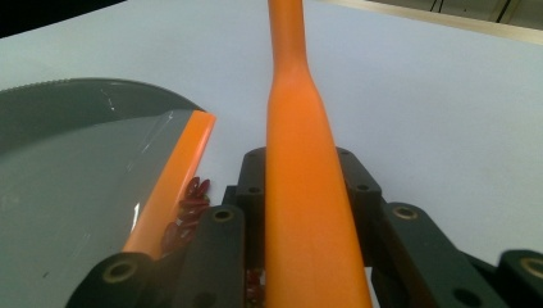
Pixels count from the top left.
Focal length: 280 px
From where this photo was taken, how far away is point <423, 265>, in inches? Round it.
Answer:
2 inches from the camera.
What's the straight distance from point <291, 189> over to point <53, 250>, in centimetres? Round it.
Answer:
approx 14 centimetres
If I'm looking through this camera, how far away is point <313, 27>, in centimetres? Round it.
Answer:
Somewhere near 32 centimetres.
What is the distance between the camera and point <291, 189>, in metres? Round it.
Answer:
Its depth is about 0.08 metres.
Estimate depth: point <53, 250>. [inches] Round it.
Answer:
6 inches from the camera.
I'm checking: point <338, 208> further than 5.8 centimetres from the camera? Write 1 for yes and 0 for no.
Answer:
1
